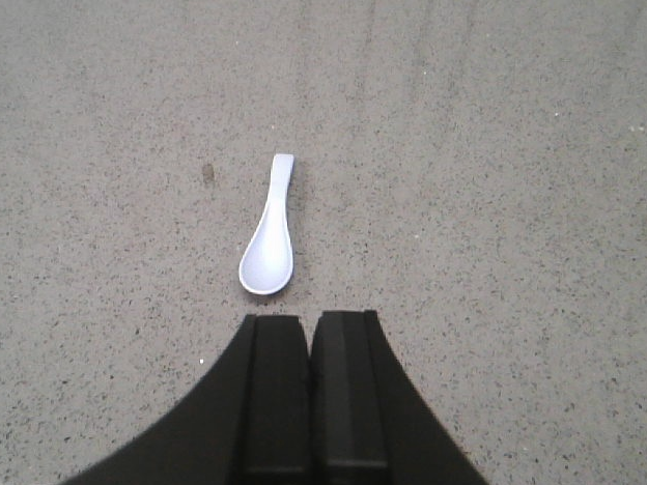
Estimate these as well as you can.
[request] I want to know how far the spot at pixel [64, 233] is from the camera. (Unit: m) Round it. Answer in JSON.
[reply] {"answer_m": 0.38}
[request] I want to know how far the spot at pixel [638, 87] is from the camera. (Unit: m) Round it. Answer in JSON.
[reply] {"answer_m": 0.50}
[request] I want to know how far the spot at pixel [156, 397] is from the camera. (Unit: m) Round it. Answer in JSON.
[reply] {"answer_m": 0.31}
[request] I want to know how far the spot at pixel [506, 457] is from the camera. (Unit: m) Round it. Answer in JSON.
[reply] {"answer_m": 0.29}
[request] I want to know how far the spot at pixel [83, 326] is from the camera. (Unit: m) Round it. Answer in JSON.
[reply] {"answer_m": 0.33}
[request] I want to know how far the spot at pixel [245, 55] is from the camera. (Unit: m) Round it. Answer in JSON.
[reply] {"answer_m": 0.53}
